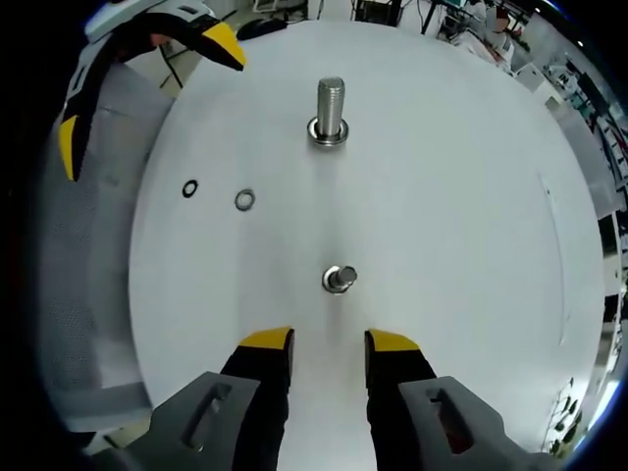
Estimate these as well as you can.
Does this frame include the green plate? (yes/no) No
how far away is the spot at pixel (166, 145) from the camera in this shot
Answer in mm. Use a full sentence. The scene depth at the spot at pixel (166, 145) is 181 mm.
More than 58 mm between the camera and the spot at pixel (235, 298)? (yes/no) Yes
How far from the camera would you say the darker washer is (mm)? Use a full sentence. The camera is separated from the darker washer by 165 mm.
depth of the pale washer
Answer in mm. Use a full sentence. From the viewpoint of this photo, the pale washer is 162 mm away.
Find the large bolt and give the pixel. (332, 110)
